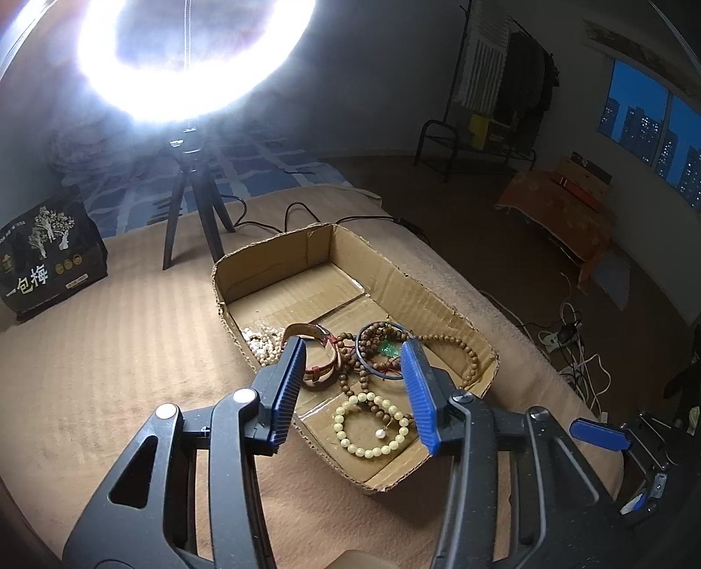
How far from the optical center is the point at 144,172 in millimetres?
603

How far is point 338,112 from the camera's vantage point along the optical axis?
4.751 ft

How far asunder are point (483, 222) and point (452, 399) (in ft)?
4.70

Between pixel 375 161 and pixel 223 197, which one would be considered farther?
pixel 375 161

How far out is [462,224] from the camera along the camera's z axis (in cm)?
124.1

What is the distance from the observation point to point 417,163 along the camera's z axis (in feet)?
5.92

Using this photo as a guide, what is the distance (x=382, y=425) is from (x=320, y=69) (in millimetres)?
1653

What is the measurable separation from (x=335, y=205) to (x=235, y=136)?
716 millimetres

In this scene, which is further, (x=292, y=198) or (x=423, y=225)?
(x=423, y=225)

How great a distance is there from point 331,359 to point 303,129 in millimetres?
1543

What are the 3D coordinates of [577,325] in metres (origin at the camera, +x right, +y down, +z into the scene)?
(0.763, 0.166, 0.663)

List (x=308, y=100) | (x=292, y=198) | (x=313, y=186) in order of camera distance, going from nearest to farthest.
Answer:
1. (x=292, y=198)
2. (x=313, y=186)
3. (x=308, y=100)

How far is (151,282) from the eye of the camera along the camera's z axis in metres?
0.30

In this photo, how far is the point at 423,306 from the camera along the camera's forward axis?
276mm

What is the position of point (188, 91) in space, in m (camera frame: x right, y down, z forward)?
(-0.169, -0.192, 0.193)

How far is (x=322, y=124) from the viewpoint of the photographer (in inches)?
57.83

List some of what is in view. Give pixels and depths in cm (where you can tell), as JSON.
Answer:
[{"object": "green pendant", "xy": [388, 349], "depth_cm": 27.0}, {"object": "cream bead bracelet", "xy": [373, 425]}, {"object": "black printed bag", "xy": [48, 258]}, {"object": "shallow cardboard box", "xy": [430, 298], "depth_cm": 26.8}, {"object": "clothes rack", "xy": [495, 110], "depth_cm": 160.6}, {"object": "tripod", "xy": [207, 210], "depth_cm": 28.2}]

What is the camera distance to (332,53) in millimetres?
1147
